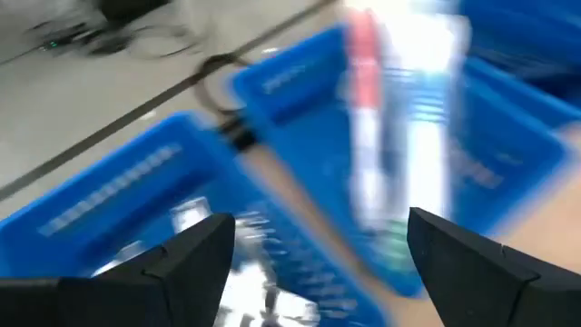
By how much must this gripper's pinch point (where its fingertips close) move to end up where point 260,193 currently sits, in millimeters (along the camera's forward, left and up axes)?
(24, 25, 7)

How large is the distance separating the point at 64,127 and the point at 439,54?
1.64m

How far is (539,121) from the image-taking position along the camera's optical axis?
0.14 m

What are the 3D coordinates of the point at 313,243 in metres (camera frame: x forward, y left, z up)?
(0.120, -0.008, -0.031)

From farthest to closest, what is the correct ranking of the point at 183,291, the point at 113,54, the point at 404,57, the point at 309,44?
the point at 113,54
the point at 309,44
the point at 404,57
the point at 183,291

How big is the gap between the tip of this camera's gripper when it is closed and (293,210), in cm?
8.2

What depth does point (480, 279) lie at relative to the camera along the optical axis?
6.9cm

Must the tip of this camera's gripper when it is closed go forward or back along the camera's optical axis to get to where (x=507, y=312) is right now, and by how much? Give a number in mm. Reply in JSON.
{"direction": "back", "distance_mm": 48}

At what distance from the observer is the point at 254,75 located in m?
0.18

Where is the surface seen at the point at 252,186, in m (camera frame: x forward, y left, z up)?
(0.137, 0.019, -0.009)

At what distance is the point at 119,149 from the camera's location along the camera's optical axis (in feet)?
0.51

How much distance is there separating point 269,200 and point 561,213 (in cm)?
18.3

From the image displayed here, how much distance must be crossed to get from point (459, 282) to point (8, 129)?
1905 mm

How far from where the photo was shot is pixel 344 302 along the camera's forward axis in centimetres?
11.9

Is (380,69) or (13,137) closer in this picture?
(380,69)

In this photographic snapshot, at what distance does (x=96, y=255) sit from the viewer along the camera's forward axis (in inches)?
6.87

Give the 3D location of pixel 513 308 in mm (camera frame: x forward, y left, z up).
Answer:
(60, -46, -29)

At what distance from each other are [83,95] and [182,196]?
162.2 centimetres

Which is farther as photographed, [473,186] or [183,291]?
[473,186]

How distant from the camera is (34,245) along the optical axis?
0.14 metres

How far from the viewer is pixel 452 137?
0.15 metres

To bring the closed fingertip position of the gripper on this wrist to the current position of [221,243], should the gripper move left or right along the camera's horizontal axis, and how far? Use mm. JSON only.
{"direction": "left", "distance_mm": 32}

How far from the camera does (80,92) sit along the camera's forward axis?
1.46 m

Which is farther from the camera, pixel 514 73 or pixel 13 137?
pixel 13 137

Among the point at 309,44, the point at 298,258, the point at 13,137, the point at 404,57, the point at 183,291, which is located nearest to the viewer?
the point at 183,291

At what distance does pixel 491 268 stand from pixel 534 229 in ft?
0.49

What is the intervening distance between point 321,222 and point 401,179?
57 millimetres
